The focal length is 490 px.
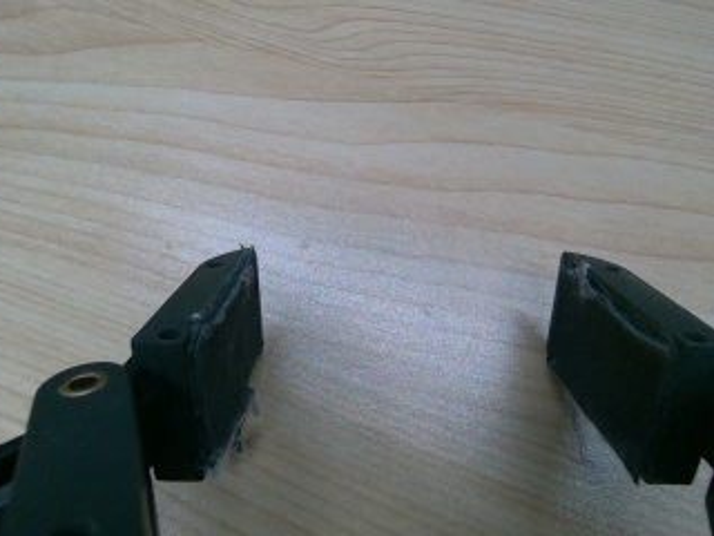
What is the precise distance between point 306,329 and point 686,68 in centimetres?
14.3

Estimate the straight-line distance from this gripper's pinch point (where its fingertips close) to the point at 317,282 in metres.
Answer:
0.021

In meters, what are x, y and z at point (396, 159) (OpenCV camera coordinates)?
(0.011, -0.029, 0.132)

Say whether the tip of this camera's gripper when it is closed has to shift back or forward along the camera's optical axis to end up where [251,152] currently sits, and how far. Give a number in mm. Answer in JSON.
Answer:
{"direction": "forward", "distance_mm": 21}

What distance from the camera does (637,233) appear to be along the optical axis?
0.121m

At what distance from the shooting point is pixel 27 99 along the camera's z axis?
143mm

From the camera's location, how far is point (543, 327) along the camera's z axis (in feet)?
0.359

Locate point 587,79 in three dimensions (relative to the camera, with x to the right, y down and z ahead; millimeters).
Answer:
(71, -58, 146)

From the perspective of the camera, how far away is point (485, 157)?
13.2cm

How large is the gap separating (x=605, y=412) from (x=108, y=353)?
0.100 metres

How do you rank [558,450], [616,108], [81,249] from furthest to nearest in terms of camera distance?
[616,108] → [81,249] → [558,450]

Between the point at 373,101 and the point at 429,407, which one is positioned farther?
the point at 373,101

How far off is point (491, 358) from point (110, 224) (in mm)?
98

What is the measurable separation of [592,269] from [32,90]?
16.0cm

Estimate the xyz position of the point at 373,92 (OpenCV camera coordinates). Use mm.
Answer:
(5, -52, 143)

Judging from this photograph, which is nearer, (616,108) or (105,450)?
(105,450)

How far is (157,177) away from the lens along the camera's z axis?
0.130 metres

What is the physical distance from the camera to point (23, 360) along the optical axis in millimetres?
107

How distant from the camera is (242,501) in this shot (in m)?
0.094

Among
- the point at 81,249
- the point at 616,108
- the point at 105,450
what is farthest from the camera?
the point at 616,108

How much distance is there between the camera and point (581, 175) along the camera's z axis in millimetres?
129

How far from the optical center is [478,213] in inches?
4.86

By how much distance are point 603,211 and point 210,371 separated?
4.12 inches

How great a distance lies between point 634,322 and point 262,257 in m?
0.081

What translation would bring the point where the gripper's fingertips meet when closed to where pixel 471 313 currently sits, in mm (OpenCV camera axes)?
(15, 4, -1)

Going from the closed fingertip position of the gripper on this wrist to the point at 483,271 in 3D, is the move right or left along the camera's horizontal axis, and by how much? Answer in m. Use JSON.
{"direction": "right", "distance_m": 0.019}

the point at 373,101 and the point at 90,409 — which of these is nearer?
the point at 90,409
